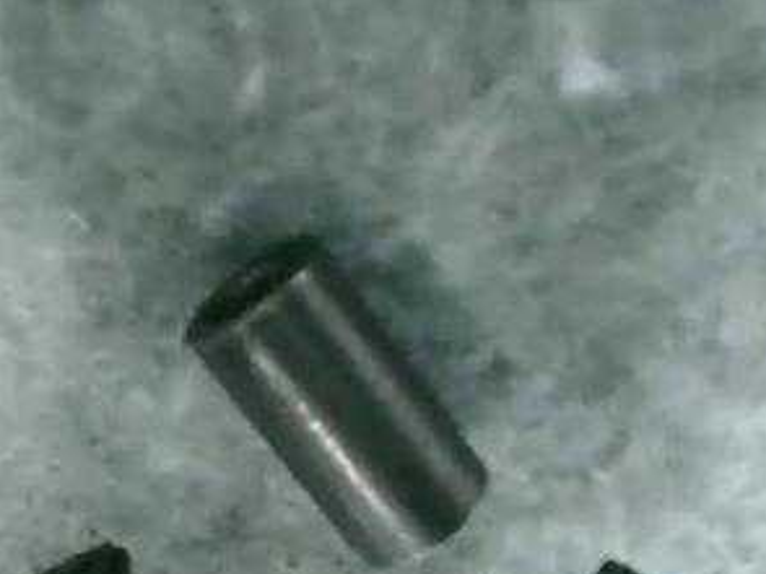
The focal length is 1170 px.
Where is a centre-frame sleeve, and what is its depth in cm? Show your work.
Position in the image: (338, 403)
Edges: (242, 277), (446, 536)
Apparent size = sqrt((446 - 242)^2 + (536 - 277)^2) = 330 px
Real size ≈ 3.9 cm
Distance = focal length * real size / apparent size = 1170 * 3.9 / 330 = 13.8 cm
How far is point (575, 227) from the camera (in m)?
0.132
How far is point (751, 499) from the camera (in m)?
0.142
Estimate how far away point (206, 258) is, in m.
0.138
